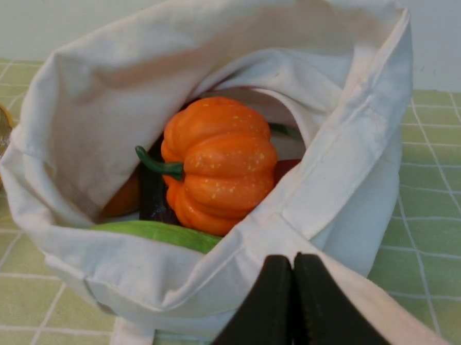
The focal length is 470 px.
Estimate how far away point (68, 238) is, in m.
0.188
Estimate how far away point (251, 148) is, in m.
0.269
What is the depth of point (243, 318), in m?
0.085
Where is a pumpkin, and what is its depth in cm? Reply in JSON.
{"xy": [218, 152], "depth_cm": 26.3}
